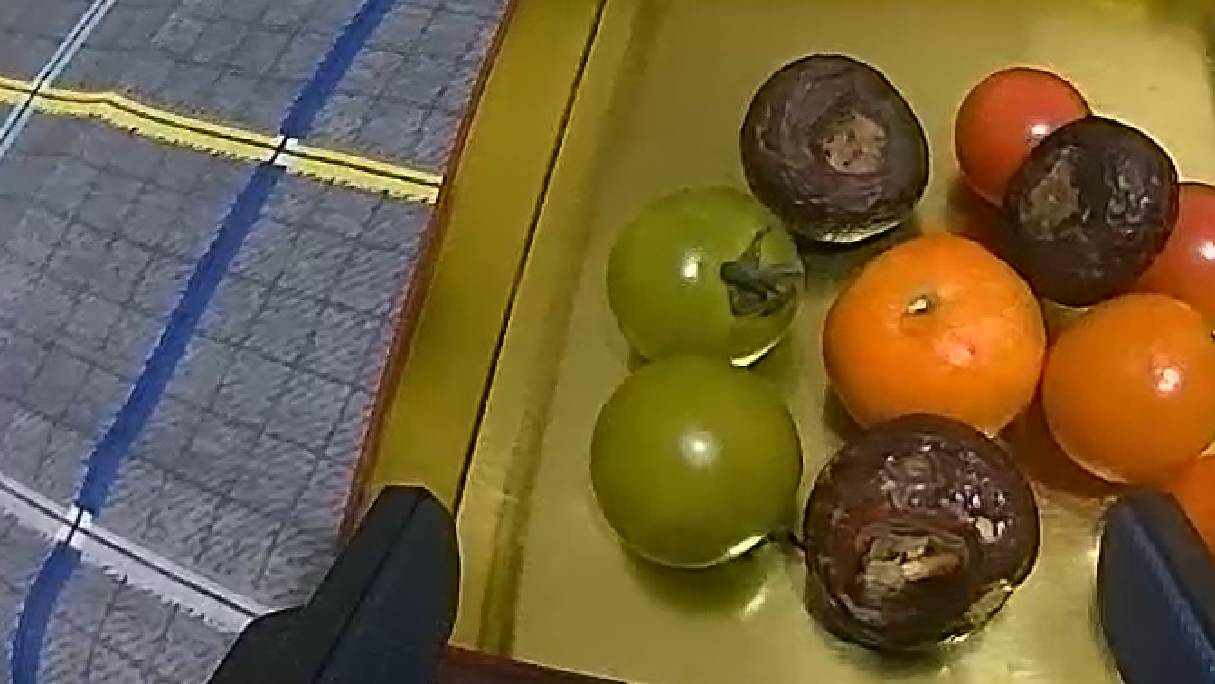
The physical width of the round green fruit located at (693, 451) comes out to 36 mm.
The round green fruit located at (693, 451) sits 180 mm from the camera.
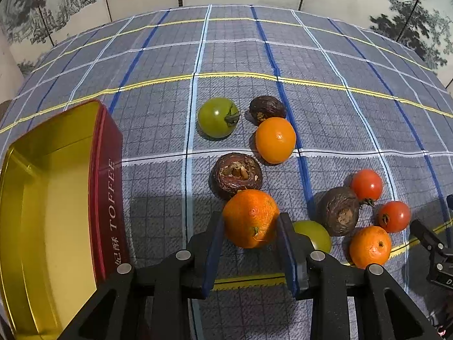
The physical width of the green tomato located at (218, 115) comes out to 36 mm.
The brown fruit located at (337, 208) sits 134 mm from the camera.
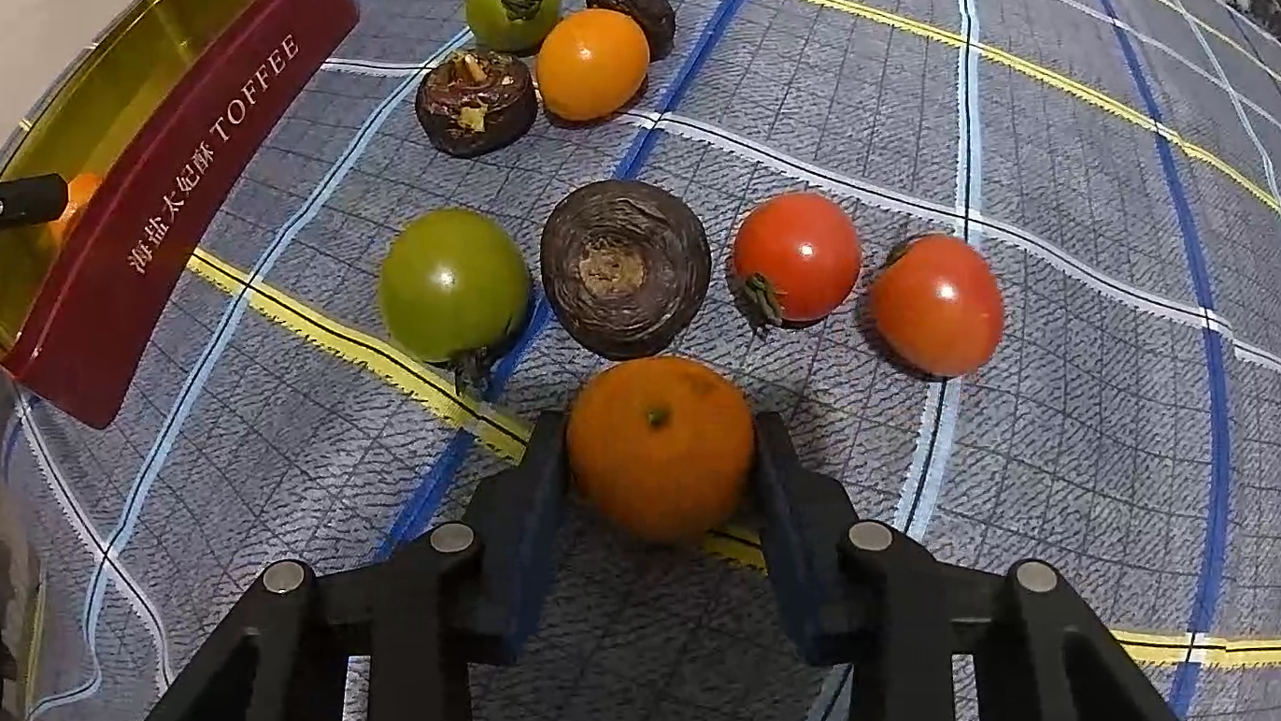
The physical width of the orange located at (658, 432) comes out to 36 mm.
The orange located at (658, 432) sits 100 mm from the camera.
